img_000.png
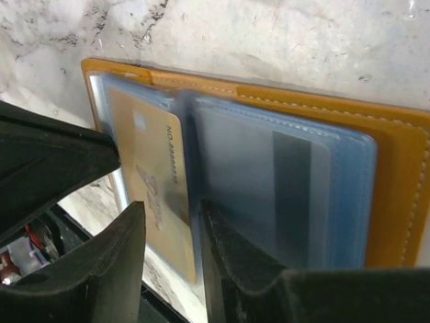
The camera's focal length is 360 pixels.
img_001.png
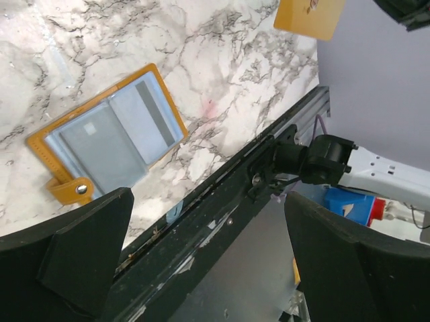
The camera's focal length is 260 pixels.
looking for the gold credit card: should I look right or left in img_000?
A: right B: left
B
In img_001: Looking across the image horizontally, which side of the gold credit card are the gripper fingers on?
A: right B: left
B
